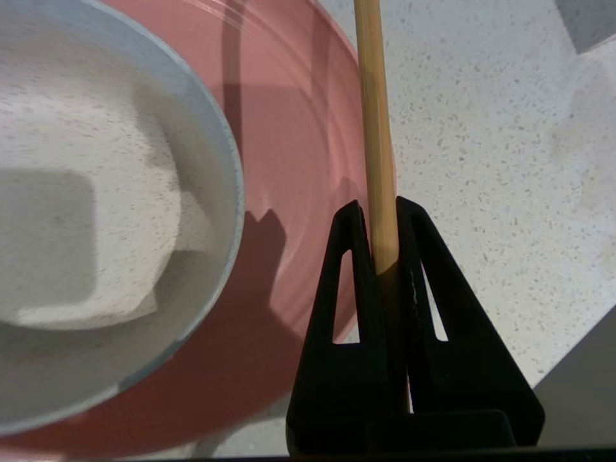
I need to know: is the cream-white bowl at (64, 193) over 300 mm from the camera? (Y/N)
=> N.
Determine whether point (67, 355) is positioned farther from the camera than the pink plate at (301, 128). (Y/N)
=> N.
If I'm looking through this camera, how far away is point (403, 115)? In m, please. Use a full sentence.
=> Point (403, 115) lies at roughly 0.219 m from the camera.
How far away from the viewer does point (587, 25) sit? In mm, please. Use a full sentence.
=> Looking through the camera, point (587, 25) is about 265 mm away.
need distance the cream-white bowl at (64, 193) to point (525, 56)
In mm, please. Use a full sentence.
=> In the real scene, the cream-white bowl at (64, 193) and point (525, 56) are separated by 265 mm, point to point.
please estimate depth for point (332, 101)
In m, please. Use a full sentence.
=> Point (332, 101) appears at a camera distance of 0.201 m.
